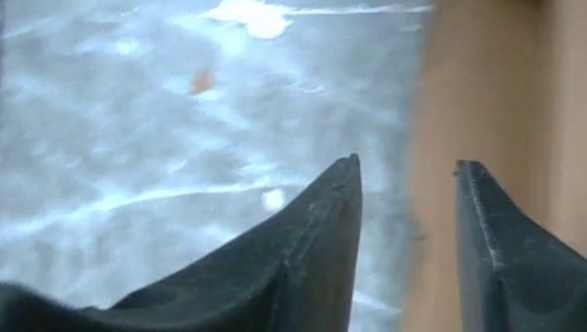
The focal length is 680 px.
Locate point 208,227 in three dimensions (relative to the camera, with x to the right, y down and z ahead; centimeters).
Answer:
(-3.5, 2.6, 31.7)

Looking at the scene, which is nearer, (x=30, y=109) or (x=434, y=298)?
(x=434, y=298)

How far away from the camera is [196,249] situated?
1.048ft

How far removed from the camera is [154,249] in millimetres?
324

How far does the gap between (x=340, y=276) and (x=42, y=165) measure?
24.6 cm

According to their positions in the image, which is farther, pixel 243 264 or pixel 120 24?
pixel 120 24

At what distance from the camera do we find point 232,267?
0.091 meters

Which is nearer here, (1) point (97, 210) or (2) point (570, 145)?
(2) point (570, 145)

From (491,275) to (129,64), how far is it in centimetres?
26.9

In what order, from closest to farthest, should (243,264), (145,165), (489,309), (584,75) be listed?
1. (489,309)
2. (243,264)
3. (584,75)
4. (145,165)

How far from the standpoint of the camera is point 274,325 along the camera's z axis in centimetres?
7.5

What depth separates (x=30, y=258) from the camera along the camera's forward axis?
0.340 meters

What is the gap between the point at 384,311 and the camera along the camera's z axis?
0.297 metres

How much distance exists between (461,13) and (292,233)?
0.184 meters

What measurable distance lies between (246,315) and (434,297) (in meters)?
0.205

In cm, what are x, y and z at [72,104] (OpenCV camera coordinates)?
(-9.8, -2.9, 33.3)

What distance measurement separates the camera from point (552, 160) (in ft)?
0.719

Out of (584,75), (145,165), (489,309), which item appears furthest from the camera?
(145,165)

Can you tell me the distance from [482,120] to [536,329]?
236 mm

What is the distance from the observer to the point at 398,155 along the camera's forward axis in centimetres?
29.4

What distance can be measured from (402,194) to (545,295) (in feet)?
0.726

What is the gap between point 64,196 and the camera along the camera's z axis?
335mm

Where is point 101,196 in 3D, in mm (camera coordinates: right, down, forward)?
(-84, 12, 330)
